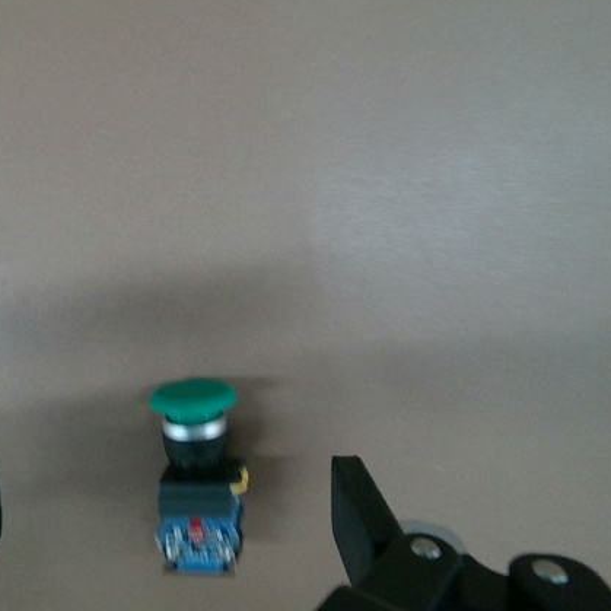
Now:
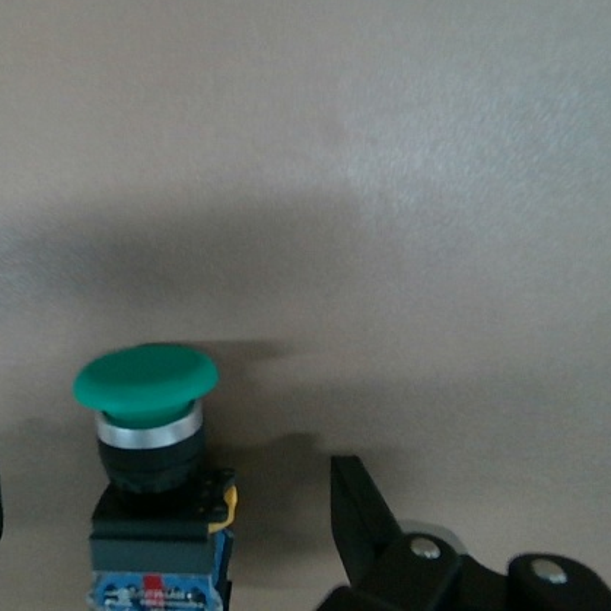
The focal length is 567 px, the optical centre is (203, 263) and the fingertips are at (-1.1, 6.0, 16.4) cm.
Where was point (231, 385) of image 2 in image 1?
[245, 403]
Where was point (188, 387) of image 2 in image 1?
[219, 403]
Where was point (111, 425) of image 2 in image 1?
[171, 425]
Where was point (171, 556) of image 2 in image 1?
[210, 506]
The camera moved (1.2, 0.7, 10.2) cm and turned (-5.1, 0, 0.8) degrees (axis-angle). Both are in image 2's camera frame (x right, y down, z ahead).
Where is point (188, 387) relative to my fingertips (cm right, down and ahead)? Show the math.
In image 1: (219, 403)
Lens distortion: small, but the parallax is too slight for a reliable depth
Depth ≈ 14.4 cm
Right of the camera = (x - centre x) × depth / focal length = (188 - 203) × 14.4 / 567 = -0.4 cm
Down from the camera = (y - centre y) × depth / focal length = (387 - 263) × 14.4 / 567 = 3.1 cm
Offset = (right, down, depth) - fingertips = (-0.4, 3.1, 14.4) - (-1.1, 6.0, 16.4) = (0.7, -2.9, -2.0) cm
Between the fingers? no
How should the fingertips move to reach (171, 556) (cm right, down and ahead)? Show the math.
In image 1: (210, 506)
Lens distortion: small
Without the rotation = (210, 506) rotated by (5.1, 0, -0.8) degrees = (213, 448)
Shift in y = 448 - 556 = -108 px
Pixels from centre = 448 - 263 = 185 px
Depth = (focal length × move down - pixels from centre × move ahead) / shift = (567 × 0.7 - 185 × 10.2) / (-108) = (396.9 - 1887) / (-108) = -1490.1 / (-108) = 13.8 cm
Right of the camera = (x - centre x) × depth / focal length = (171 - 203) × 13.8 / 567 = -0.8 cm
Down from the camera = (y - centre y) × depth / focal length = (556 - 263) × 13.8 / 567 = 7.1 cm
Offset = (right, down, depth) - fingertips = (-0.8, 7.1, 13.8) - (-1.1, 6.0, 16.4) = (0.3, 1.1, -2.6) cm
Between the fingers? maybe
